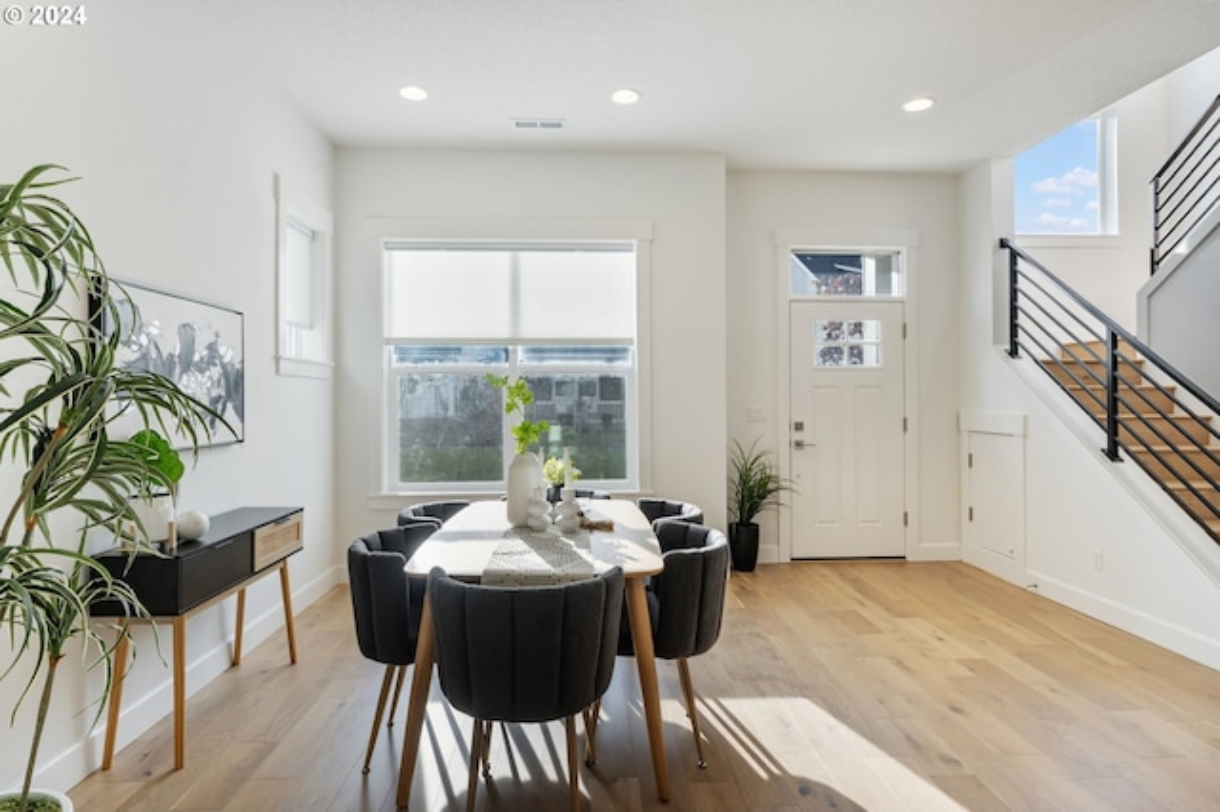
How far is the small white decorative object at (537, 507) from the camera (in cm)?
259.6
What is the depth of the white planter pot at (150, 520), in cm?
233.8
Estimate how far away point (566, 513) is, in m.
2.633
